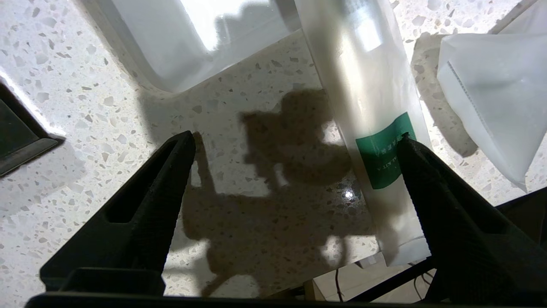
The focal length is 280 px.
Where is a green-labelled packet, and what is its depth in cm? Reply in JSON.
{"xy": [375, 128], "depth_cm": 12.2}
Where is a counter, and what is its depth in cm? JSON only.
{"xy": [64, 86], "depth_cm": 12.6}
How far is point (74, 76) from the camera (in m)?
0.12
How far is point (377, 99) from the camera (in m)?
0.12
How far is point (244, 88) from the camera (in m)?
0.13
